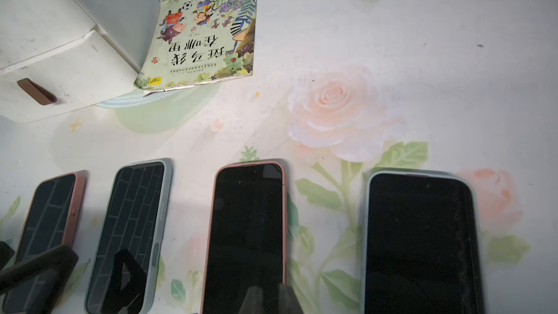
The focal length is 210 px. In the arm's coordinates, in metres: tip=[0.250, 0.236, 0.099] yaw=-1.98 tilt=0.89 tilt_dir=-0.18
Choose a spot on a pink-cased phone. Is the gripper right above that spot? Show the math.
Pink-cased phone: pixel (265, 162)
Where the gripper would land: (294, 283)
Gap right in the image ≈ -0.023 m
Gap up in the image ≈ 0.102 m
Image right, in the arm's axes = (cos(yaw), sin(yaw)) = (cos(-1.98), sin(-1.98)) = (-0.398, -0.917)
Image up, in the arm's axes = (-sin(yaw), cos(yaw)) = (0.917, -0.398)
Move = gap right × image right + gap up × image up = -0.023 × (-0.398, -0.917) + 0.102 × (0.917, -0.398) = (0.103, -0.020) m
New position = tip + move = (0.250, 0.236) + (0.103, -0.020) = (0.353, 0.216) m
Length of the move = √(0.103² + (-0.020)²) = 0.105 m
Lined up (within 0.02 m)? 0.105 ≥ 0.02, so no
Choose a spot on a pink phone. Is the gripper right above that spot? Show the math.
Pink phone: pixel (51, 219)
Where the gripper would land: (294, 283)
Gap right in the image ≈ -0.288 m
Gap up in the image ≈ 0.058 m
Image right, in the arm's axes = (cos(yaw), sin(yaw)) = (cos(-1.98), sin(-1.98)) = (-0.398, -0.917)
Image up, in the arm's axes = (-sin(yaw), cos(yaw)) = (0.917, -0.398)
Move = gap right × image right + gap up × image up = -0.288 × (-0.398, -0.917) + 0.058 × (0.917, -0.398) = (0.168, 0.241) m
New position = tip + move = (0.250, 0.236) + (0.168, 0.241) = (0.418, 0.477) m
Length of the move = √(0.168² + 0.241²) = 0.294 m
Lined up (within 0.02 m)? 0.294 ≥ 0.02, so no
